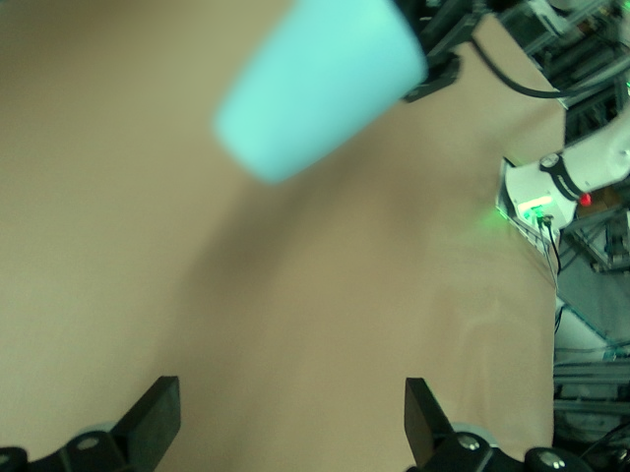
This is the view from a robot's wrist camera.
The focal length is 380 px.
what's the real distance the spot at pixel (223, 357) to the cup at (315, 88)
35.0 cm.
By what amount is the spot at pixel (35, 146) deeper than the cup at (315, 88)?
17.9 cm.
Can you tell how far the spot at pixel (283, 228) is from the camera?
57.5 cm.
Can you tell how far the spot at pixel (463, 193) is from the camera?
86.0 cm.
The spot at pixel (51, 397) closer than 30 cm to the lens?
No.
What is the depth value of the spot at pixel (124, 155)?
47.8 cm.
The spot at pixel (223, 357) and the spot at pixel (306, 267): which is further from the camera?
The spot at pixel (306, 267).
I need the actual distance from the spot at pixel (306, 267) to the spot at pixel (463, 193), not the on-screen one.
47.0 cm.
